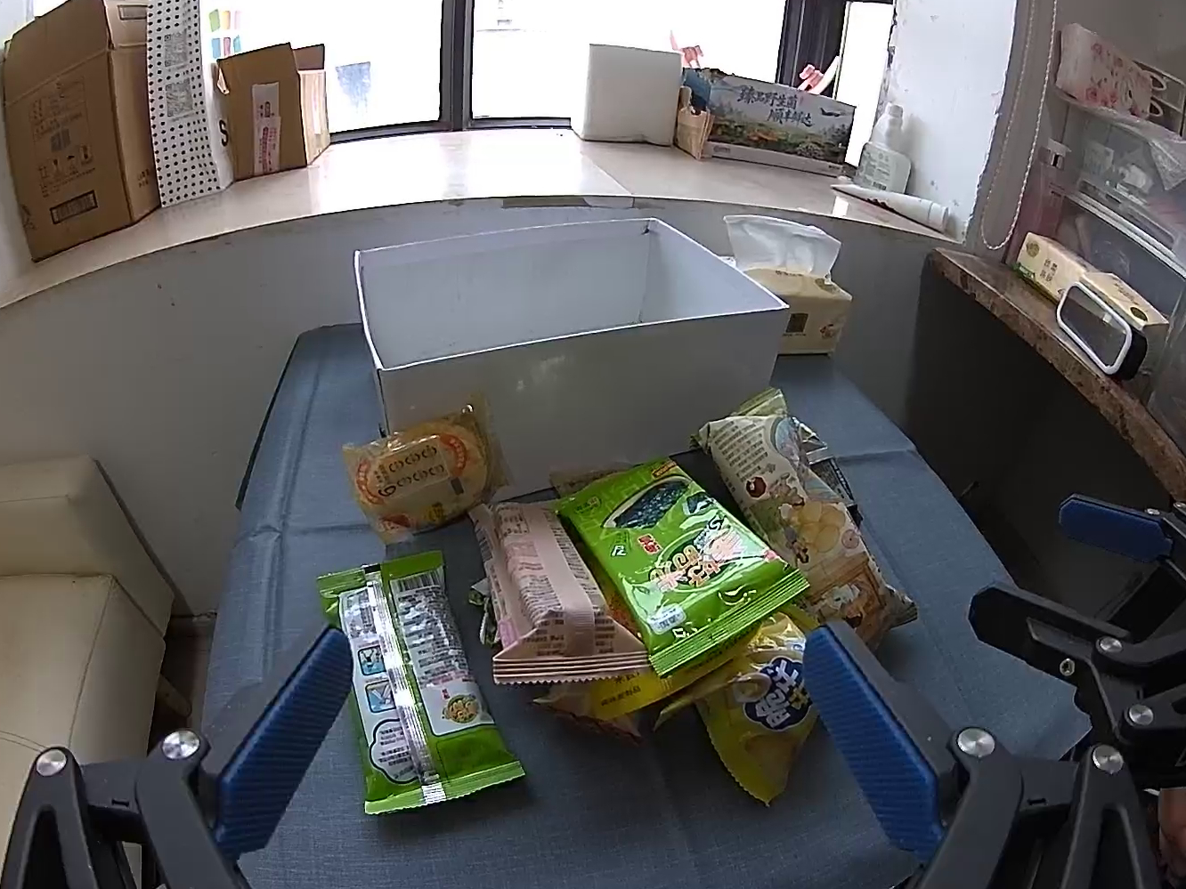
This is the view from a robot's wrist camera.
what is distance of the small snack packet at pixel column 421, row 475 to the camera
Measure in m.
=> 0.301 m
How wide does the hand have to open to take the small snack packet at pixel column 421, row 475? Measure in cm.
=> 8.8 cm
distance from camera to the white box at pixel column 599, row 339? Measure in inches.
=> 12.5 in
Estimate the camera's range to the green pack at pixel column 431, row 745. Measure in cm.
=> 23.1 cm
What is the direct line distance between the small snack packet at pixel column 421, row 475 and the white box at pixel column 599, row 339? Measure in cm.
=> 13.0 cm
